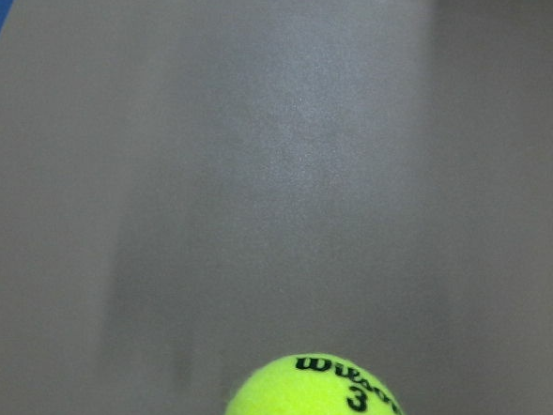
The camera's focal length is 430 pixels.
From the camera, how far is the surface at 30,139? ~21.2cm
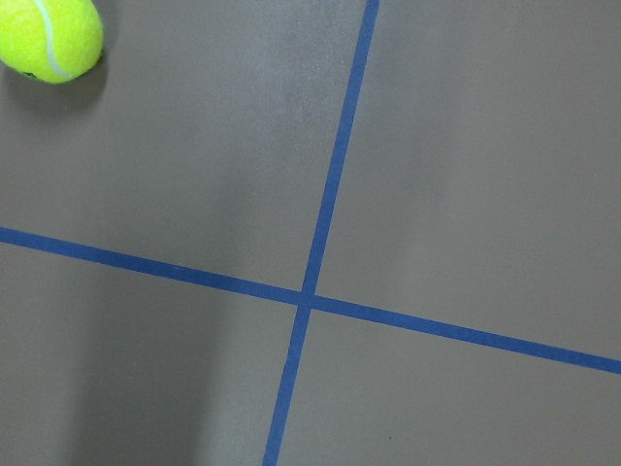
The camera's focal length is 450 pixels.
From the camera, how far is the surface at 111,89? ~32.3cm
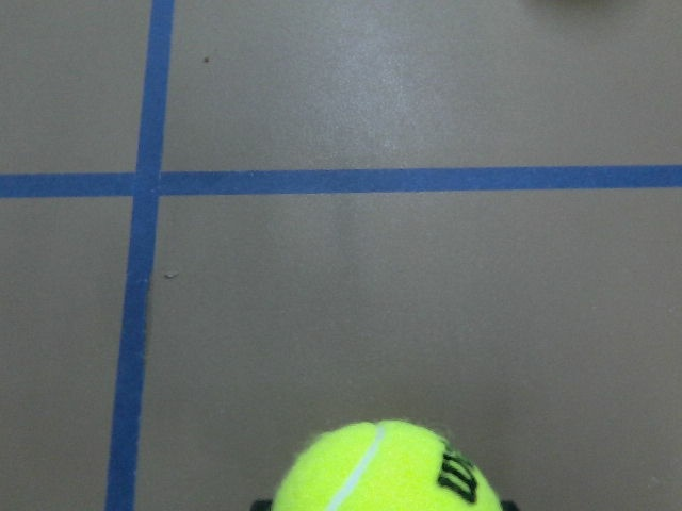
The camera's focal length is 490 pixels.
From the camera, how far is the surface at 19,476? ~18.4cm
